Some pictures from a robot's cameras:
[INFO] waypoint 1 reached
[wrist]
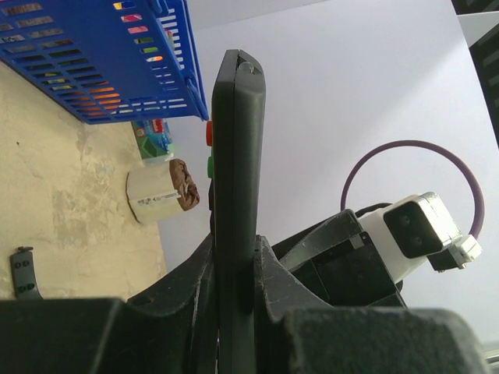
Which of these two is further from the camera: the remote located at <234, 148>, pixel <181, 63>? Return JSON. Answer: {"estimate": "pixel <181, 63>"}
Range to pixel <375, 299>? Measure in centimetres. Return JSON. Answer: {"estimate_cm": 22.8}
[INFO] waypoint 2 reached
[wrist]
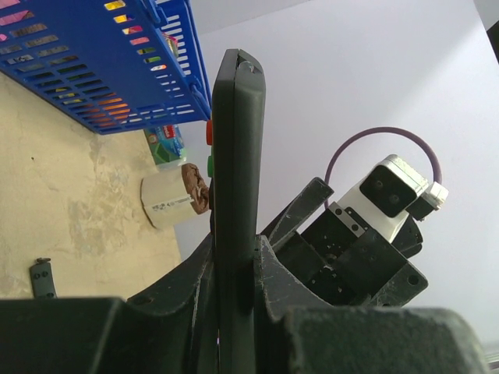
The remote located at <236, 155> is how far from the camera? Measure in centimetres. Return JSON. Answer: {"estimate_cm": 8.4}
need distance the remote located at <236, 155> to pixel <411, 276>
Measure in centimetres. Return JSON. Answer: {"estimate_cm": 21.7}
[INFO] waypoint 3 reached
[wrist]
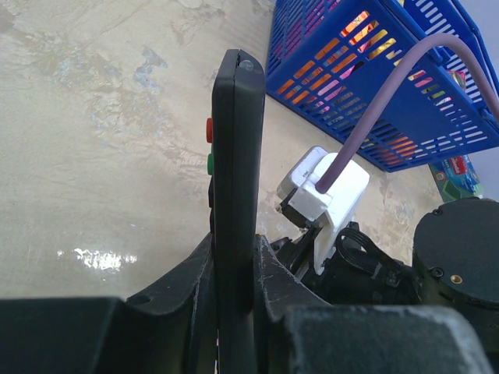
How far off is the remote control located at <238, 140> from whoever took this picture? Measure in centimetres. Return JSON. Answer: {"estimate_cm": 7.9}
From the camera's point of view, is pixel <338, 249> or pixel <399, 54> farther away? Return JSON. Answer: {"estimate": "pixel <399, 54>"}
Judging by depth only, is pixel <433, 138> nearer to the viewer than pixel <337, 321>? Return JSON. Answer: {"estimate": false}
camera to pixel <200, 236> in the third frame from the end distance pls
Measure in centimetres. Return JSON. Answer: {"estimate_cm": 81.4}
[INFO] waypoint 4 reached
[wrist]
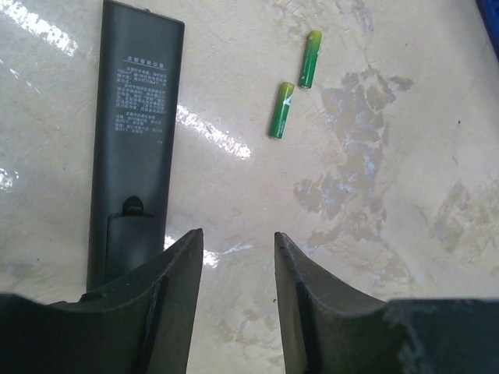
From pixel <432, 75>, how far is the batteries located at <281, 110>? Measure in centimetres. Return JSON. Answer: {"estimate_cm": 19.6}
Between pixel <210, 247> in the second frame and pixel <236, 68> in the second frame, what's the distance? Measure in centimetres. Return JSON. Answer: {"estimate_cm": 6.6}
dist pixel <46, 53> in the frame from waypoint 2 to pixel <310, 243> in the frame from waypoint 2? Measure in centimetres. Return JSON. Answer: {"estimate_cm": 35.3}
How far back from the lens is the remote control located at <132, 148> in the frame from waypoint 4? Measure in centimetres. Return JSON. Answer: {"estimate_cm": 18.4}
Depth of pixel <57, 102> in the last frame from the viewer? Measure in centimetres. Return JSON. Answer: {"estimate_cm": 17.6}
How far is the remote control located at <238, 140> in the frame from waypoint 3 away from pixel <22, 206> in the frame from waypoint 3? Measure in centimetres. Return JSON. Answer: {"estimate_cm": 23.9}
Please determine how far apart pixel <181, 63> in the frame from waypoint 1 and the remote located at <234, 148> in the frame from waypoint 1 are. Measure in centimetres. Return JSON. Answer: {"estimate_cm": 54.5}
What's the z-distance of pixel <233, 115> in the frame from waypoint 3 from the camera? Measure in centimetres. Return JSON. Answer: {"estimate_cm": 7.5}
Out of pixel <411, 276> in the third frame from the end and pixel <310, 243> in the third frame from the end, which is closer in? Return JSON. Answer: {"estimate": "pixel <411, 276> in the third frame from the end"}
